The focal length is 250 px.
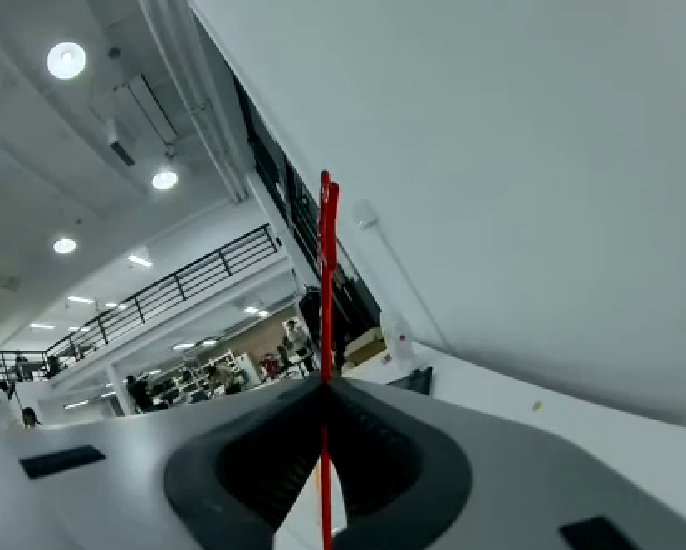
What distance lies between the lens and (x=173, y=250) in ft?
16.353

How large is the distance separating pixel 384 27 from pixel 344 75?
0.703 feet

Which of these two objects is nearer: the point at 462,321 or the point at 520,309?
the point at 520,309

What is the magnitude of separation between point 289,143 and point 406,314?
1040 mm

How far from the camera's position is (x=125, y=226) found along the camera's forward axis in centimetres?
435.8

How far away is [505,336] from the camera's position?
0.524m

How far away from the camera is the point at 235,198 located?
5324mm

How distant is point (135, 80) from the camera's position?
7.887 feet

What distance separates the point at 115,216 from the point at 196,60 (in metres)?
3.961

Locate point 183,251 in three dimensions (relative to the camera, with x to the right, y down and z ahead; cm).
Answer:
(-361.8, -48.4, 505.0)

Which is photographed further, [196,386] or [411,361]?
[196,386]

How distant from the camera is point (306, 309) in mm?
3563

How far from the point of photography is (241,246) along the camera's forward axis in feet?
17.468

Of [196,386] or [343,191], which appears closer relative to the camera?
[343,191]

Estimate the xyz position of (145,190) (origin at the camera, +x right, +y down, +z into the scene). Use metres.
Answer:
(-4.213, -1.755, 4.258)

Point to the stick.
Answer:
(326, 294)

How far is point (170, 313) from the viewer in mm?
4760

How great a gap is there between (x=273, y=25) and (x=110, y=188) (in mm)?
5375
